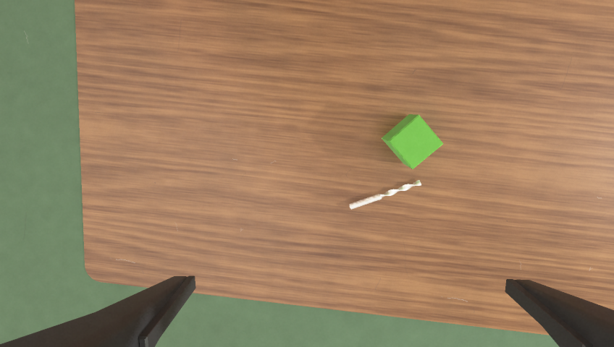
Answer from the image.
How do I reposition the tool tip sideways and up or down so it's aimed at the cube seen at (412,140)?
right by 6.5 cm, up by 3.8 cm

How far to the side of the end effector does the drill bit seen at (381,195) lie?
right by 4.8 cm

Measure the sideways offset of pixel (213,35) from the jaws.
left by 10.1 cm

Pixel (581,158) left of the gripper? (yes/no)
no

